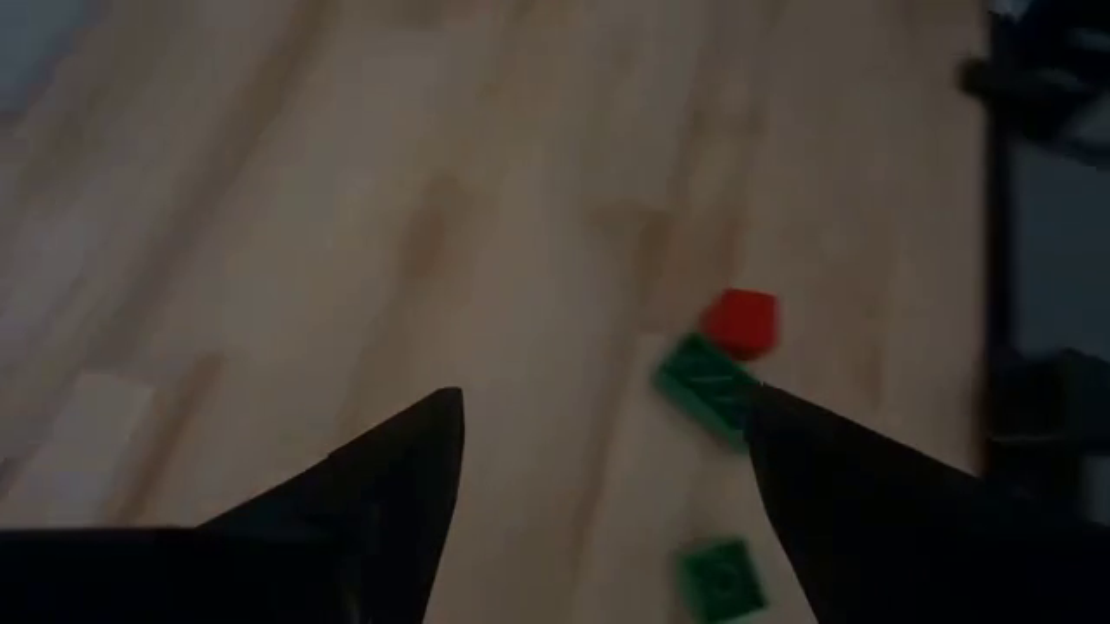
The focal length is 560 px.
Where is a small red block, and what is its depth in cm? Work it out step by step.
Pixel: (741, 314)
Endpoints: (701, 325), (777, 325)
Span in pixels = 777 - 701 = 76 px
Real span ≈ 4.0 cm
Depth = focal length · real span / span in pixels = 560 · 4.0 / 76 = 29.5 cm
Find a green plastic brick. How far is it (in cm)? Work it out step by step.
Pixel: (718, 581)
Endpoints: (683, 596), (753, 570)
Span in pixels = √((753 - 683)² + (596 - 570)²) = 75 px
Real span ≈ 3.6 cm
Depth = focal length · real span / span in pixels = 560 · 3.6 / 75 = 26.9 cm
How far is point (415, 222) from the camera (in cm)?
32.8
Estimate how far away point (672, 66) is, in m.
0.383
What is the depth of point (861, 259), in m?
0.342
